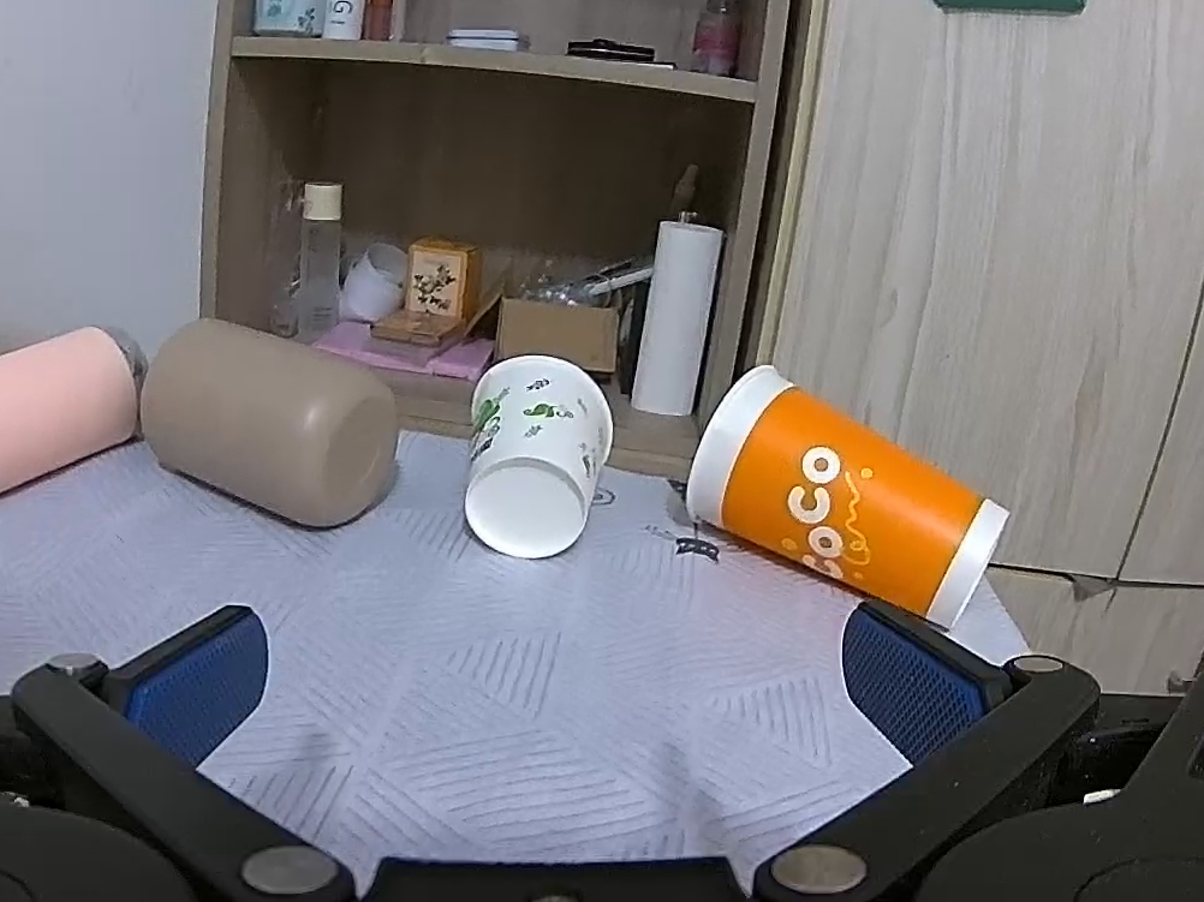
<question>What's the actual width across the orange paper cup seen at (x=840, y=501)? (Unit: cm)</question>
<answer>6.8 centimetres.</answer>
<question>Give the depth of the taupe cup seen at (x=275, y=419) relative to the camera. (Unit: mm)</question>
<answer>364 millimetres.</answer>
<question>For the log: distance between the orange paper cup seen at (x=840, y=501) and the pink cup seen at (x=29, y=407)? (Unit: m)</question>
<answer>0.366 metres.</answer>
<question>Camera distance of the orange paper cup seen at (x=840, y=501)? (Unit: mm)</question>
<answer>372 millimetres.</answer>
